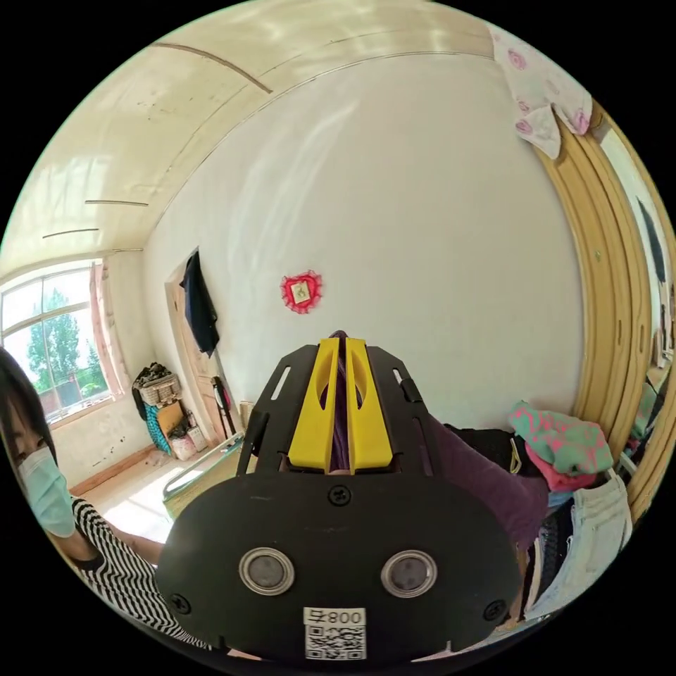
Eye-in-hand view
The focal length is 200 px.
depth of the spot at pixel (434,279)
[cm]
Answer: 51 cm
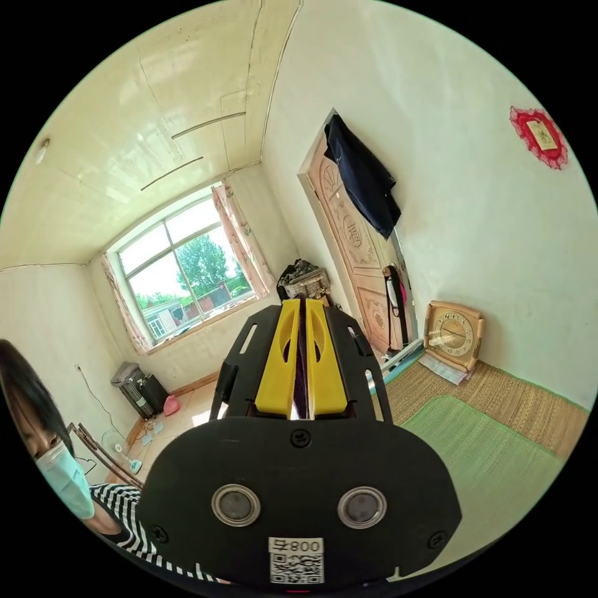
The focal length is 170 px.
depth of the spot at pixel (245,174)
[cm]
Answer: 179 cm
